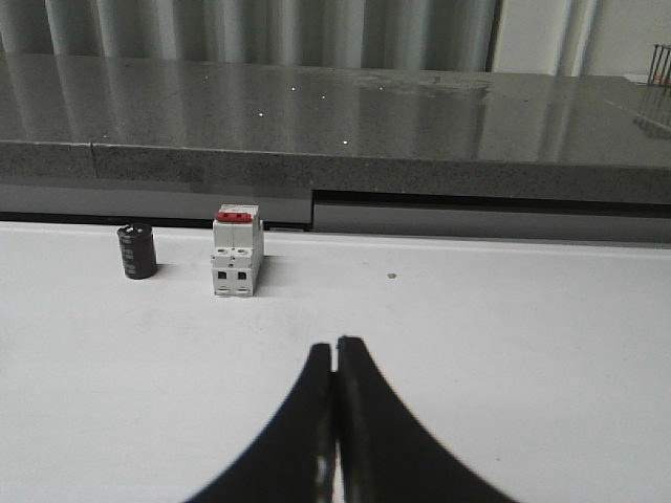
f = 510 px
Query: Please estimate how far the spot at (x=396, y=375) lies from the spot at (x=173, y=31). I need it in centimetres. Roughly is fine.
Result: Approx. 87 centimetres
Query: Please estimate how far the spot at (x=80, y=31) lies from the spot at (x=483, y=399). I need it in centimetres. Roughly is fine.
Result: Approx. 104 centimetres
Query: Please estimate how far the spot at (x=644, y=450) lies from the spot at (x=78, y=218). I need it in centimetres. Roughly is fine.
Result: Approx. 58 centimetres
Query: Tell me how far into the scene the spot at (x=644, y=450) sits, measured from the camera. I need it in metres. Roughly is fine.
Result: Approx. 0.33 metres
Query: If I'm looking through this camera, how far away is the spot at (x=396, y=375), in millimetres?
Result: Approx. 381 millimetres
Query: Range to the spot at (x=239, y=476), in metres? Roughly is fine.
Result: Approx. 0.07 metres
